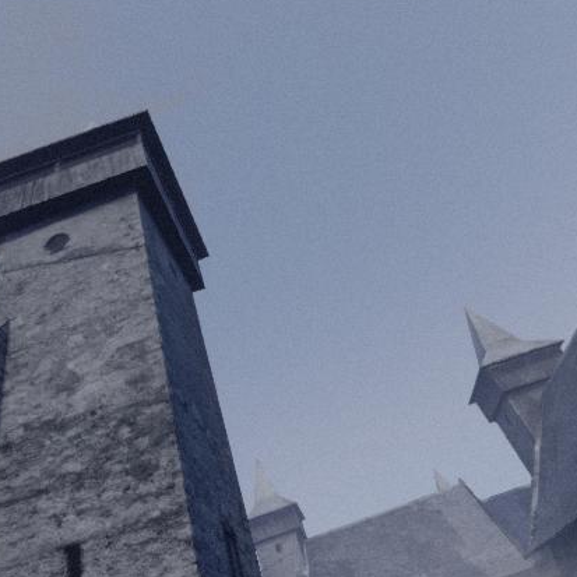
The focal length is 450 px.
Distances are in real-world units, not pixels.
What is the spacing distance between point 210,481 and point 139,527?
1.55 metres

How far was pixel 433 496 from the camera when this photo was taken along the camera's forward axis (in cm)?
3279

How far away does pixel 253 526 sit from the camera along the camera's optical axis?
31.8 metres

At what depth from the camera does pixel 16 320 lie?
23.6ft

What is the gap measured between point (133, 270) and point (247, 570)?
5.07 metres

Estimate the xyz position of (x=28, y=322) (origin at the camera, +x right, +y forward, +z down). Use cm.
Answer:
(-438, 711, 56)

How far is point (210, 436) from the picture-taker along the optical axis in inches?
286

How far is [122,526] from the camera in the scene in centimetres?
479

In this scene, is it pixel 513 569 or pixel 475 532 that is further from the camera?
pixel 475 532

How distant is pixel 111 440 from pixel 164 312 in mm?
2424

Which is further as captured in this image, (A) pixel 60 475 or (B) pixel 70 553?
(A) pixel 60 475

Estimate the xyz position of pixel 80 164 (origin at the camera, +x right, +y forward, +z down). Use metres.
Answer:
(-4.41, 9.20, -2.60)

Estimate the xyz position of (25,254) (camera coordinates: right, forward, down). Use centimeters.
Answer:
(-510, 826, -64)

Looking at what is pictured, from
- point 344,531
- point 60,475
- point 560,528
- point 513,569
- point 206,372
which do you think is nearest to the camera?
point 60,475

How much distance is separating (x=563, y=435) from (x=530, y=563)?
41.3 feet

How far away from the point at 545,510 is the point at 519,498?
14.3 m

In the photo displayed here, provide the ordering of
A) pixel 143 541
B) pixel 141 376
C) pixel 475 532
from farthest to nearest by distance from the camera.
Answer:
1. pixel 475 532
2. pixel 141 376
3. pixel 143 541

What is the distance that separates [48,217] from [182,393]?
507 centimetres

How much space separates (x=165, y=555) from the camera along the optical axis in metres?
4.53

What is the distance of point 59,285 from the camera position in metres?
7.53

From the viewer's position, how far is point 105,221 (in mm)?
8434

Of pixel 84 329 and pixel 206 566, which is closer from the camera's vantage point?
pixel 206 566

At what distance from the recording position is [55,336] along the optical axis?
6.80 m
